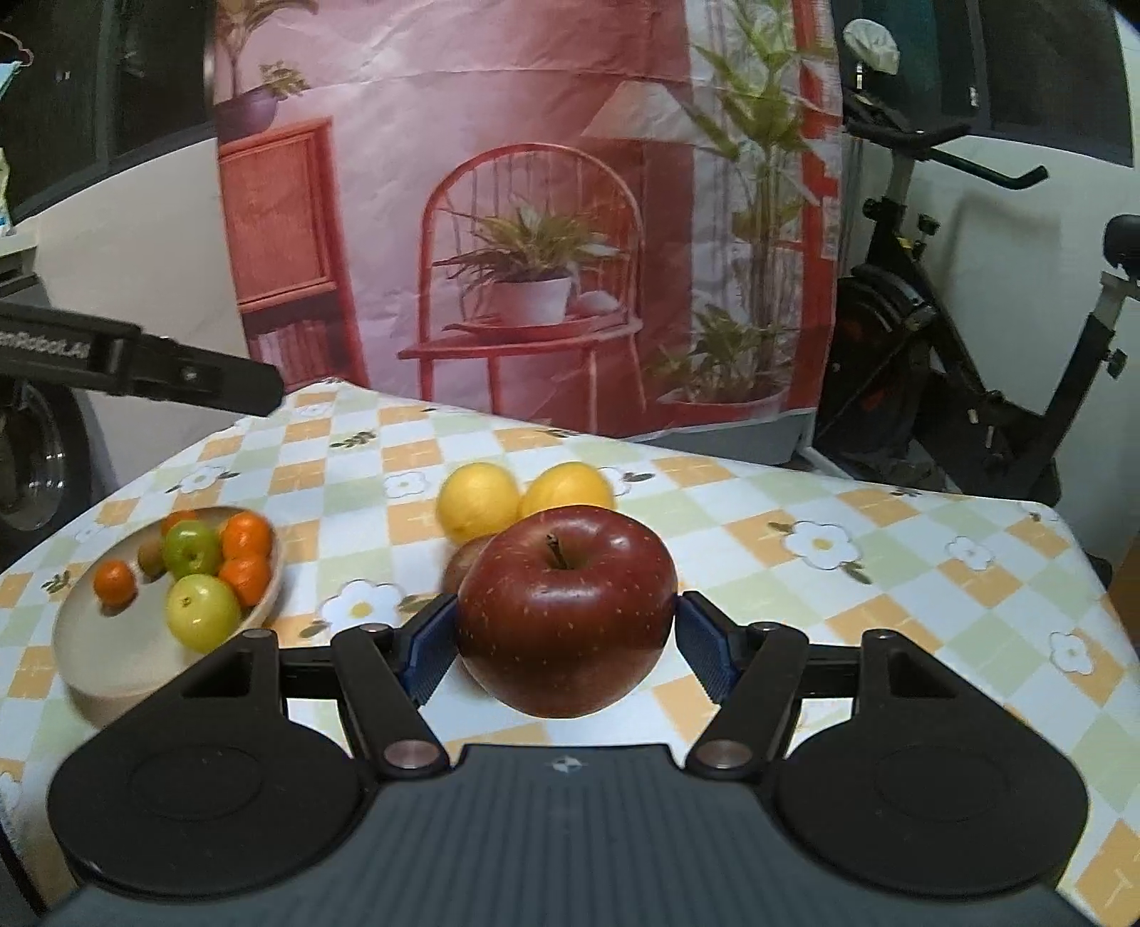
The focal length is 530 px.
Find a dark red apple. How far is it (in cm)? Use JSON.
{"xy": [567, 607], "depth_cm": 11.3}
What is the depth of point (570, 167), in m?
0.826
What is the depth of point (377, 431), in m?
0.523
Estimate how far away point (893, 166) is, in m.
0.894
